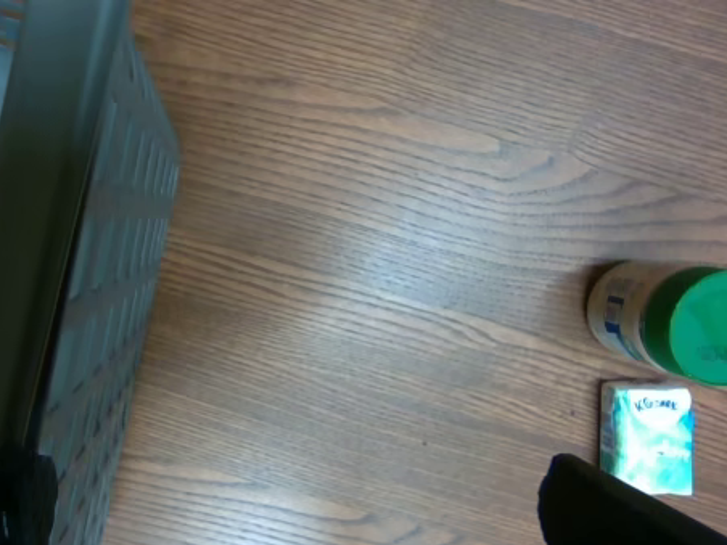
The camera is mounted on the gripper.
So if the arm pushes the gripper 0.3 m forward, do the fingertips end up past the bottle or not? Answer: Yes
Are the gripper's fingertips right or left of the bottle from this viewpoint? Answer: left
